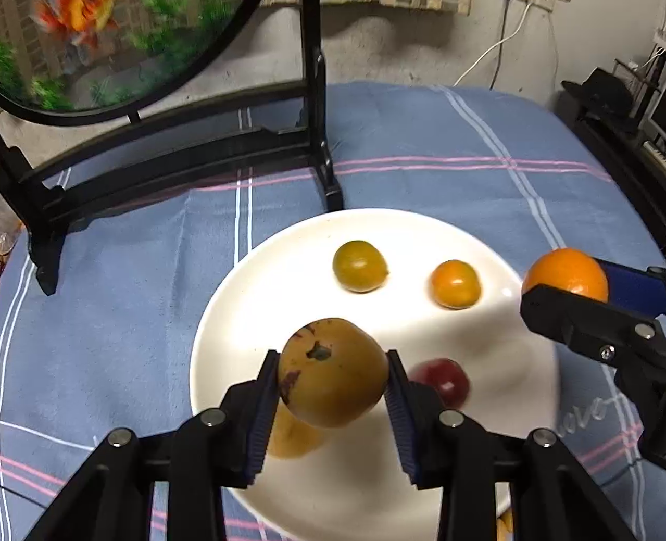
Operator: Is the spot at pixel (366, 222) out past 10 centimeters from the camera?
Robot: Yes.
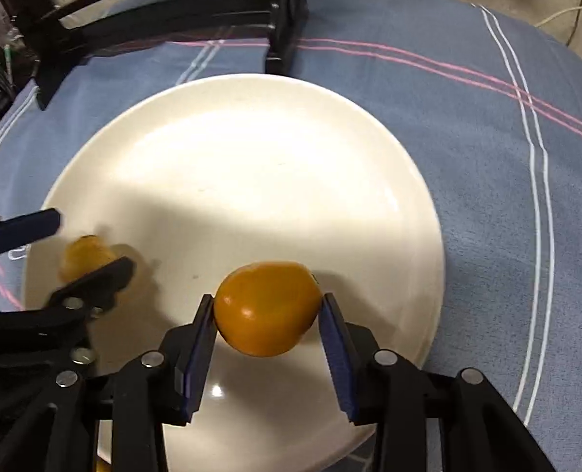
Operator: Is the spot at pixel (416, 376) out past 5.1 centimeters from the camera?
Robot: Yes.
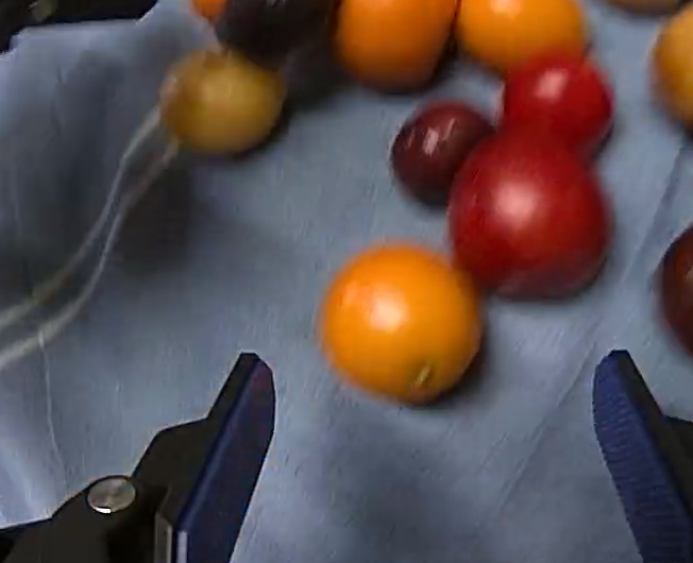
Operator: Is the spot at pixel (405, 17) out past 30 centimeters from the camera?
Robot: No.
